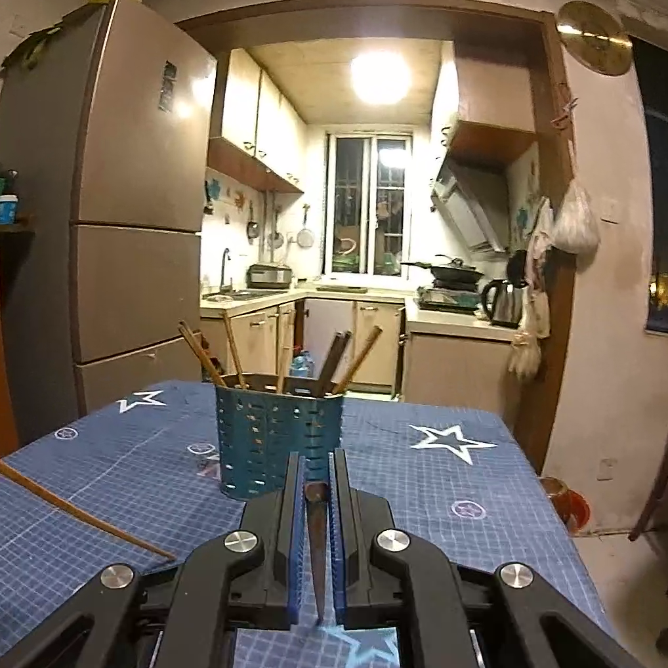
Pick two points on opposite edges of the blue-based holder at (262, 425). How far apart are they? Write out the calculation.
True size: about 14.2 cm
Edges: (218, 438), (340, 432)
Size in the image = sqrt((340 - 218)^2 + (438 - 432)^2) = 122 px
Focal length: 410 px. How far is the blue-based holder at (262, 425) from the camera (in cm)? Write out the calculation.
Depth = focal length * true size / size in the image = 410 * 14.2 / 122 = 47.7 cm
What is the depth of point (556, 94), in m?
1.05
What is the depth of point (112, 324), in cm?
98.4
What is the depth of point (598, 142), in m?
1.05
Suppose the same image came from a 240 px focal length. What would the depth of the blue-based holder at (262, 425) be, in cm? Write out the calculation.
Depth = focal length * true size / size in the image = 240 * 14.2 / 122 = 27.9 cm
